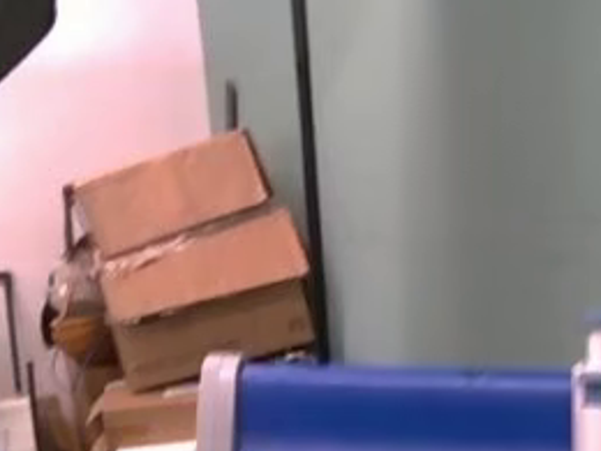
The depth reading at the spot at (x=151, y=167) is 185 cm.
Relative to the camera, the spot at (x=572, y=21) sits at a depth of 107 cm.
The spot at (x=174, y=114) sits 277 cm from the camera.
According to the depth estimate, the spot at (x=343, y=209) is 182 cm from the camera.
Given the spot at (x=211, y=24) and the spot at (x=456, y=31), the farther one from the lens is the spot at (x=211, y=24).
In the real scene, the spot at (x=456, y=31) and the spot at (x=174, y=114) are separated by 155 cm, point to point.
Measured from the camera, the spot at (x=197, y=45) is 277 cm away.
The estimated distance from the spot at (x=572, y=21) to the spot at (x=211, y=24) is 170 cm.
